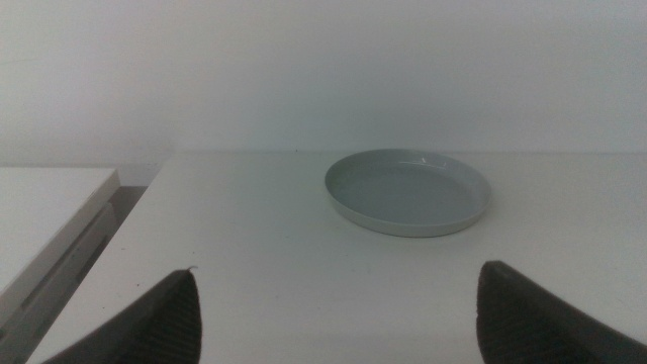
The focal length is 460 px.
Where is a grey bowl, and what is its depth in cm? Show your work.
Location: (408, 190)
Endpoints: (326, 185), (491, 201)
Size in the image = sqrt((491 - 326)^2 + (201 - 185)^2) = 166 px
Physical size: about 18.2 cm
Distance from the camera = focal length * physical size / size in the image = 460 * 18.2 / 166 = 50.4 cm
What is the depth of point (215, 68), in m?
0.59
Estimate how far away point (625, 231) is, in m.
0.47
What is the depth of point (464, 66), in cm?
59.5
